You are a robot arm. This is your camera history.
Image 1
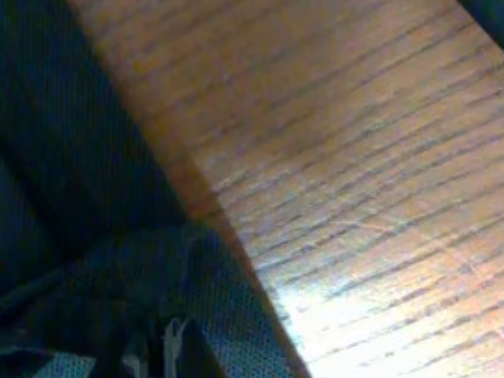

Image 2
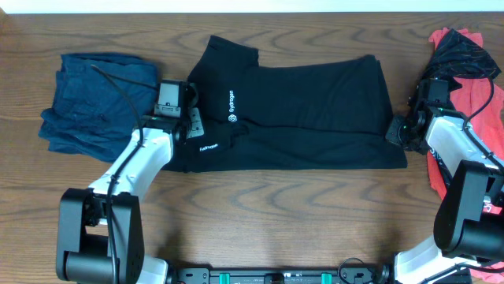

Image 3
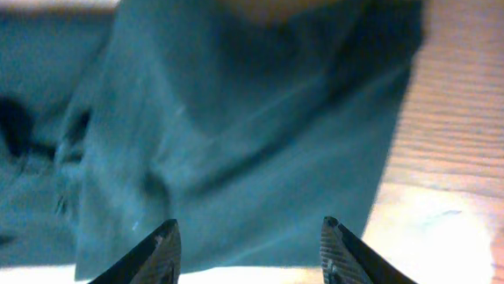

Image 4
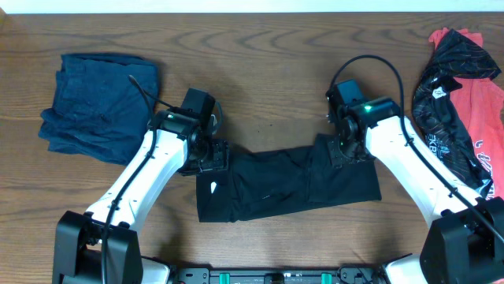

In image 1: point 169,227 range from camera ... 4 inches
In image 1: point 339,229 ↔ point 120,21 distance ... 2 inches
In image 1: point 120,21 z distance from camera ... 4 inches
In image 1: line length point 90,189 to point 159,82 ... 1 inch
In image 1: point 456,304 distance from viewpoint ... 5 inches
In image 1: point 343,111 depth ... 4 inches
